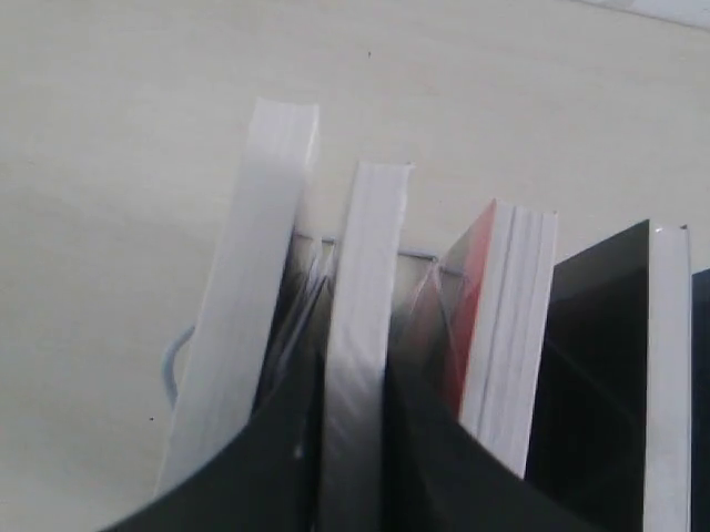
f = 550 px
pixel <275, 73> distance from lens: 39.2 centimeters
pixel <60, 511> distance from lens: 30.4 centimeters
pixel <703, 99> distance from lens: 39.5 centimeters
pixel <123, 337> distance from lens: 33.3 centimeters
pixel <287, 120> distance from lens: 15.3 centimeters
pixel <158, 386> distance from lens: 32.5 centimeters
